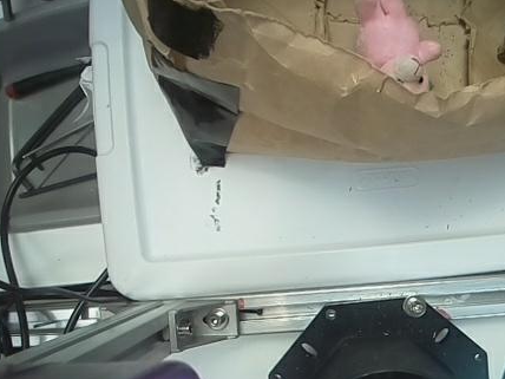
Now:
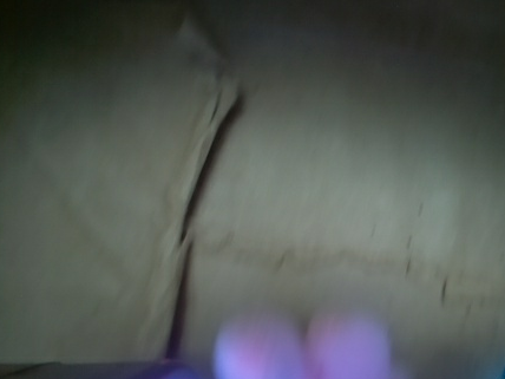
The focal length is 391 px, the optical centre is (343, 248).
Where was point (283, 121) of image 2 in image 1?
out of view
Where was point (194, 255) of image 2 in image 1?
[331, 27]
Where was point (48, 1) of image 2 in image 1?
out of view
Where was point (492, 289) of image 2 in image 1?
[447, 19]
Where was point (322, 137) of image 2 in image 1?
out of view
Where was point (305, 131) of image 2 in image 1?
out of view
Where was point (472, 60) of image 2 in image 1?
out of view
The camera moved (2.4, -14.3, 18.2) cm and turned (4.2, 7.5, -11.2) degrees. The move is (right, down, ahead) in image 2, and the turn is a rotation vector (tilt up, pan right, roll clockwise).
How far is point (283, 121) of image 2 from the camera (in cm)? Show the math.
Match in image 1: out of view, so can't triangulate
Estimated depth ≈ 10.9 cm
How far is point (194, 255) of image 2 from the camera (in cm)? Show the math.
Match in image 1: (331, 27)
Lens distortion: small
Corrected for the turn = (331, 27) rotated by (-4.2, -7.5, 11.2) degrees = (320, 59)
Shift in y = 59 - 255 = -196 px
Pixels from centre = 59 - 248 = -189 px
Depth = (focal length · move down - pixels from centre · move ahead) / shift = (391 · (-14.3) - (-189) · 18.2) / (-196) = (-5591.3 - (-3439.8)) / (-196) = -2151.5 / (-196) = 11.0 cm
